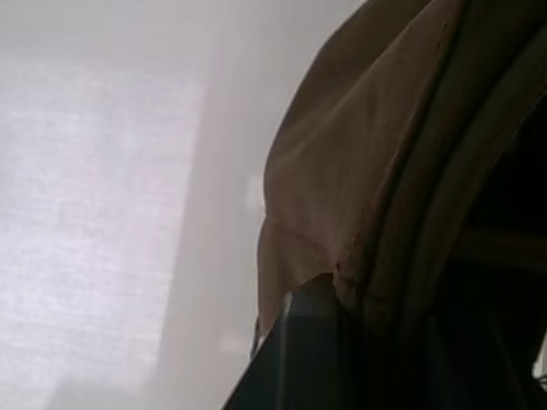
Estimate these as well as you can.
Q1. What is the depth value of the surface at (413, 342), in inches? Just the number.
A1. 2.9

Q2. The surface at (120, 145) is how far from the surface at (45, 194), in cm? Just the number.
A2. 11.4

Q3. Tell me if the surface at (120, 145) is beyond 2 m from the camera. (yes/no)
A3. no

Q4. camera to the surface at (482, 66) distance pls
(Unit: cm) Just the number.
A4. 7.6

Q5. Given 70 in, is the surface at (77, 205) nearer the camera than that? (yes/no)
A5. yes

